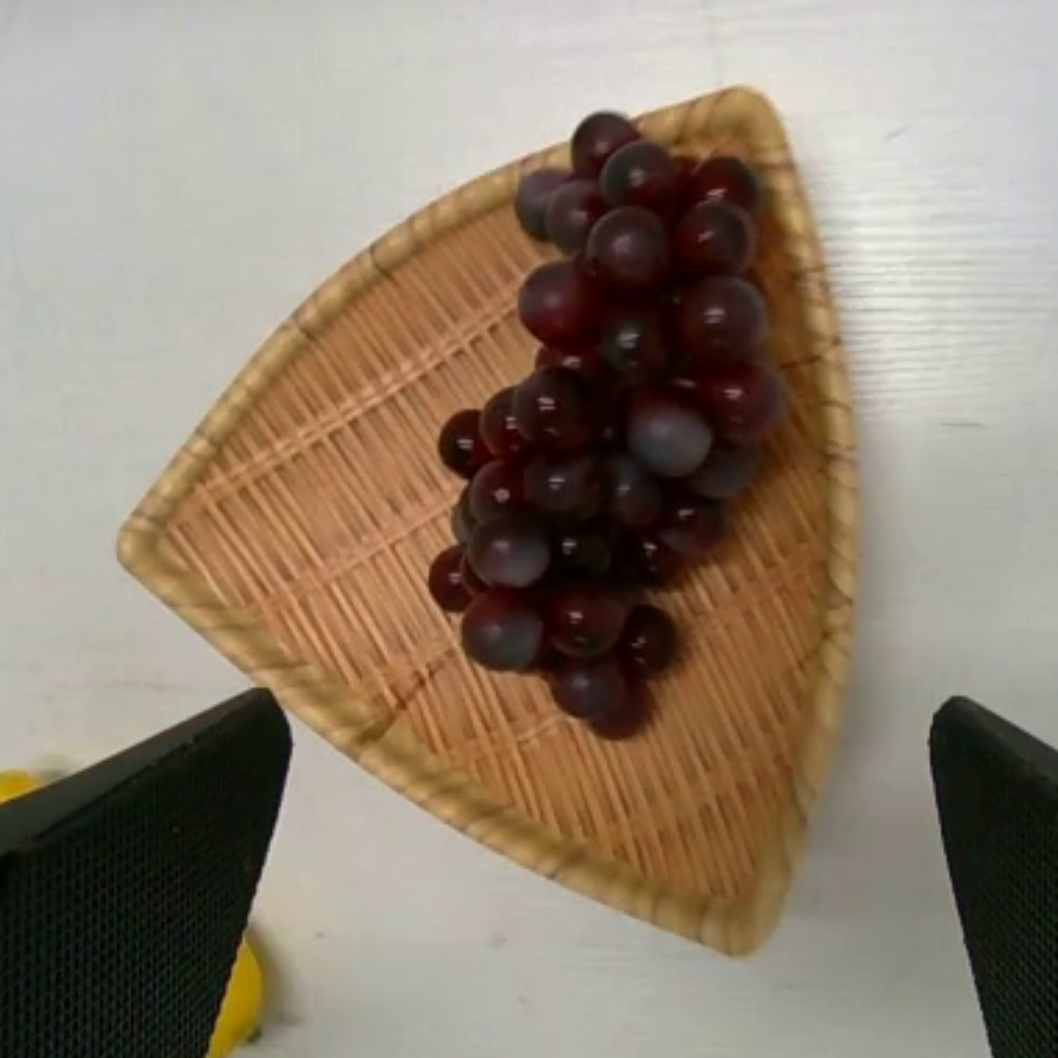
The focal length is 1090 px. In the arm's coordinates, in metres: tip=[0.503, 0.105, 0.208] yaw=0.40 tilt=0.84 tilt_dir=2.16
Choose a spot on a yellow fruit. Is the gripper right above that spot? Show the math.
Yellow fruit: pixel (240, 1034)
Spot straight below the gripper: (749, 615)
Offset right in the picture ~ -0.168 m
Offset up in the picture ~ -0.144 m
Picture right, in the arm's axes = (cos(yaw), sin(yaw)) = (cos(0.40), sin(0.40)) = (0.921, 0.389)
Picture up, in the arm's axes = (-sin(yaw), cos(yaw)) = (-0.389, 0.921)
Move = offset right * picture right + offset up * picture up = -0.168 * (0.921, 0.389) + (-0.144) * (-0.389, 0.921) = (-0.099, -0.198) m
Target = tip + move = (0.503, 0.105) + (-0.099, -0.198) = (0.404, -0.093) m
Distance to move = sqrt((-0.099)**2 + (-0.198)**2) = 0.221 m
Lined up (within 0.02 m)? 0.221 >= 0.02, so no
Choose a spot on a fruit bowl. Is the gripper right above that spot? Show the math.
Fruit bowl: pixel (290, 533)
Spot straight below the gripper: (749, 615)
Offset right in the picture ~ -0.142 m
Offset up in the picture ~ 0.023 m
Picture right, in the arm's axes = (cos(yaw), sin(yaw)) = (cos(0.40), sin(0.40)) = (0.921, 0.389)
Picture up, in the arm's axes = (-sin(yaw), cos(yaw)) = (-0.389, 0.921)
Move = offset right * picture right + offset up * picture up = -0.142 * (0.921, 0.389) + 0.023 * (-0.389, 0.921) = (-0.140, -0.034) m
Target = tip + move = (0.503, 0.105) + (-0.140, -0.034) = (0.363, 0.071) m
Distance to move = sqrt((-0.140)**2 + (-0.034)**2) = 0.144 m
Lined up (within 0.02 m)? 0.144 >= 0.02, so no
